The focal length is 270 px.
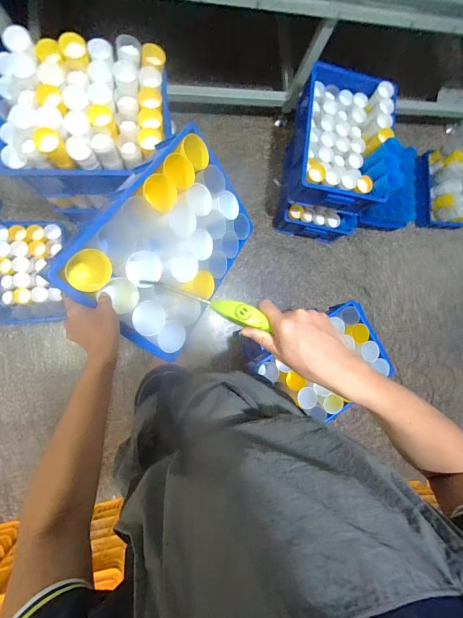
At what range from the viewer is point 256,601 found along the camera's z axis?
16.1 cm

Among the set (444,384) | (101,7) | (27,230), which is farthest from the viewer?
(444,384)

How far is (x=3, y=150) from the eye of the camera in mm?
733

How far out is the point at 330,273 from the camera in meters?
1.401

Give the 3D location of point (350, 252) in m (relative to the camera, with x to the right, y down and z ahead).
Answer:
(0.611, -0.288, 1.410)

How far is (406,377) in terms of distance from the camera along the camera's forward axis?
4.622 ft

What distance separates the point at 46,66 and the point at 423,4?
3.666 feet

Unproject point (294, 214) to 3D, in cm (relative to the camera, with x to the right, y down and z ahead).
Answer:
(27.8, -41.4, 121.1)

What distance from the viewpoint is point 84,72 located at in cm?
72.4

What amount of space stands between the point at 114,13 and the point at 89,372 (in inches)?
64.49

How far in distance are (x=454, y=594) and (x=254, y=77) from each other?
1.753 meters

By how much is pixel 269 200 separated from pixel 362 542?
1.345m

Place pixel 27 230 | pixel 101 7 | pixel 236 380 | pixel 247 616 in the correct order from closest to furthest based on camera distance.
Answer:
pixel 247 616 < pixel 236 380 < pixel 27 230 < pixel 101 7

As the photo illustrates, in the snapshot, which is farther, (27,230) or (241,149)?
(241,149)

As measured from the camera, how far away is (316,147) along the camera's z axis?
3.388 ft

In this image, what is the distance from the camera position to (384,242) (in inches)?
56.53

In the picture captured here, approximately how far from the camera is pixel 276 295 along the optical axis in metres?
1.358

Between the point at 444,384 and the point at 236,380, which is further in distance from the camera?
the point at 444,384

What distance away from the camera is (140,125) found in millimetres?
746

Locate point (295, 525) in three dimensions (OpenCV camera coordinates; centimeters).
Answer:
(4.7, 15.8, 20.1)

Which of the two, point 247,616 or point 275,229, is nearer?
point 247,616

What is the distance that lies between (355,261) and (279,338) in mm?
1271

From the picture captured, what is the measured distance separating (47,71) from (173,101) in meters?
0.683
